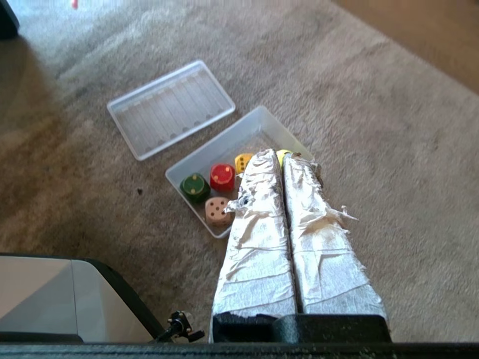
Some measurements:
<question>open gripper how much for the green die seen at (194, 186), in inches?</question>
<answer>Something like 2.1 inches.</answer>
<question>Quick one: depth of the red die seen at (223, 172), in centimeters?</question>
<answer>69.3 centimeters or so.</answer>
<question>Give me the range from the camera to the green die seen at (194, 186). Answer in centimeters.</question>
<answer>Roughly 67.9 centimeters.</answer>
